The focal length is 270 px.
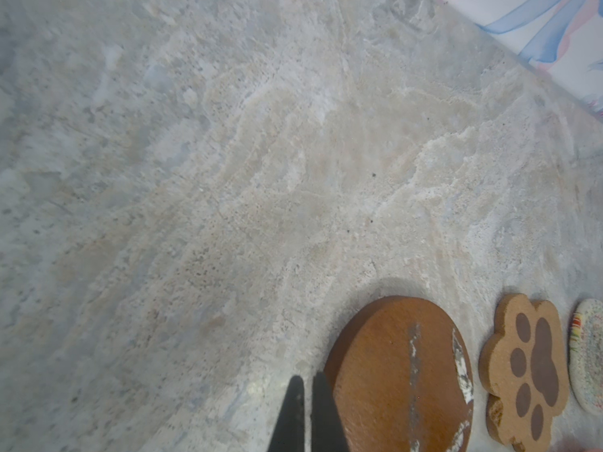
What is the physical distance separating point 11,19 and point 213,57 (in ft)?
0.213

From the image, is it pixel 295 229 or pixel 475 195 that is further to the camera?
pixel 475 195

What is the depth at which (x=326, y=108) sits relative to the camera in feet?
0.487

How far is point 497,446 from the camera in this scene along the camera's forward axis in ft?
0.617

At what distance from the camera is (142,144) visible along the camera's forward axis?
0.106m

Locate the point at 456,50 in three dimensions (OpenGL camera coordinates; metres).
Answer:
(0.120, 0.127, -0.212)

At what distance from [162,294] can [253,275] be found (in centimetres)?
3.6

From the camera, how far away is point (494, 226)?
0.213 metres

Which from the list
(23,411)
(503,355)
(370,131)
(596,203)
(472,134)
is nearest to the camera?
(23,411)

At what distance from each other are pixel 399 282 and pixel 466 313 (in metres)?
0.067

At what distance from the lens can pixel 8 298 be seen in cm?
8.4

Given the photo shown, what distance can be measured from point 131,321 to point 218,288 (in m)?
0.032

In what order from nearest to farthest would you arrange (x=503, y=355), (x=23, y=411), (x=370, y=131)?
(x=23, y=411) → (x=370, y=131) → (x=503, y=355)

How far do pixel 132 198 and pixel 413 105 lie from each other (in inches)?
6.80

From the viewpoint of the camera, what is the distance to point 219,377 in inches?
4.26

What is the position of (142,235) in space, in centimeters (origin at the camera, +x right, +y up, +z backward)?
(-6.0, -0.3, -10.3)

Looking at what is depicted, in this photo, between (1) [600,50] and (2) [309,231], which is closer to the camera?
(2) [309,231]

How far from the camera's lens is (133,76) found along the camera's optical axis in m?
0.107

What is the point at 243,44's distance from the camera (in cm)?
13.0

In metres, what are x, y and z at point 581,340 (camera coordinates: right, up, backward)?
(0.265, -0.101, -0.250)

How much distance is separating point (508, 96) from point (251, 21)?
0.780ft

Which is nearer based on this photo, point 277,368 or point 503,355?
point 277,368

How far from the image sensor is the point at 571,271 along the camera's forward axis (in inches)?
10.60
